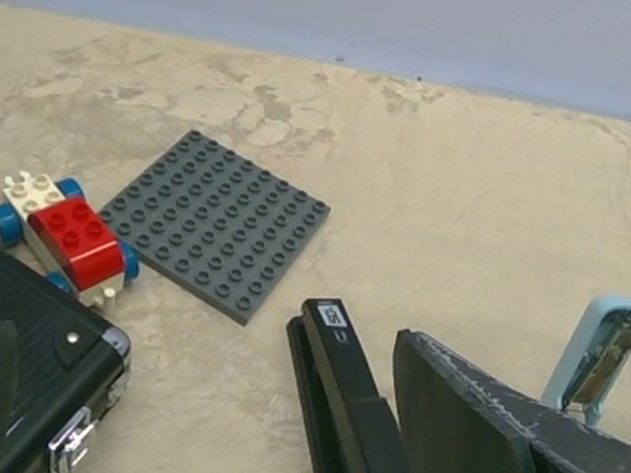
### If you measured straight from pixel (556, 380) to pixel (184, 319) with a ruler, what would you get? (Unit: m) Round it.
About 0.23 m

### From pixel (160, 117), how far is pixel (428, 346)? (Unit: m) Round it.
About 0.47 m

### distance from camera to pixel (160, 117)? (Unit: m) Round it.
About 0.56 m

### Say which is more distant from the camera: pixel (428, 346) or pixel (398, 103).
Pixel (398, 103)

### Is pixel (383, 218) further back in the scene than pixel (184, 319)? Write 1 for yes and 0 for no.
1

